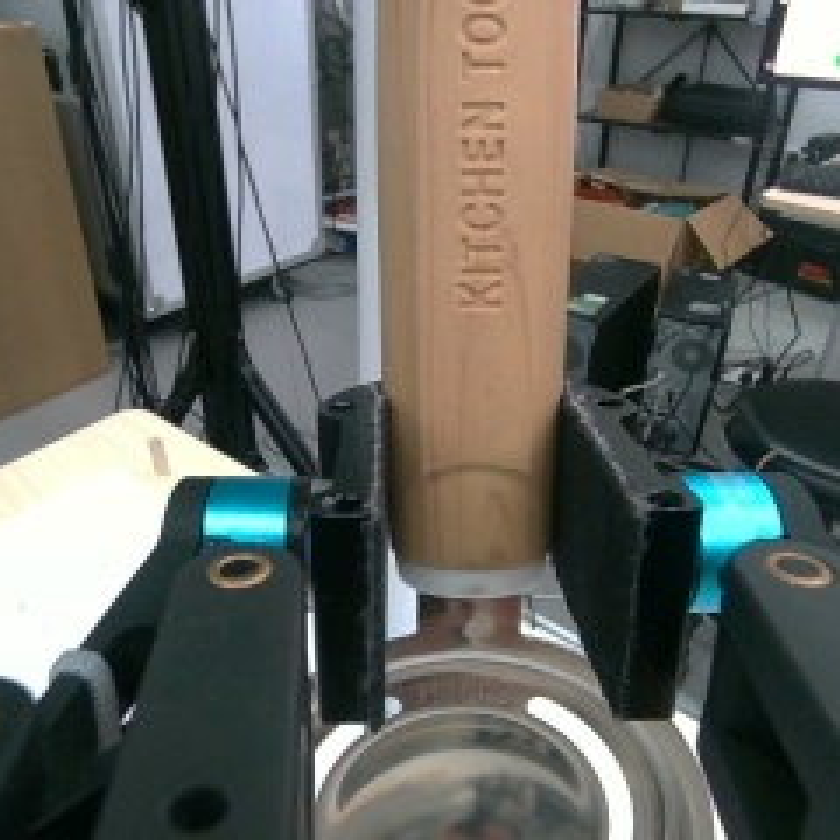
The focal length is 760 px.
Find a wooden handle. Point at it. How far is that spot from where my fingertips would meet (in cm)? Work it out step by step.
Where the fingertips would meet: at (451, 463), depth ≈ 11.2 cm
Wooden handle: at (477, 57), depth ≈ 8.6 cm
Forward = object depth - fingertip depth = 8.6 - 11.2 = -2.6 cm
Right of the fingertips ≈ 0.1 cm
Down from the fingertips ≈ -4.7 cm
Distance = √(forward² + right² + down²) = √((-2.6)² + 0.1² + (-4.7)²) = 5.4 cm
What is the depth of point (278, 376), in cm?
213.8
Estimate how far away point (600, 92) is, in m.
2.834
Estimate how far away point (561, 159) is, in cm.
9.2
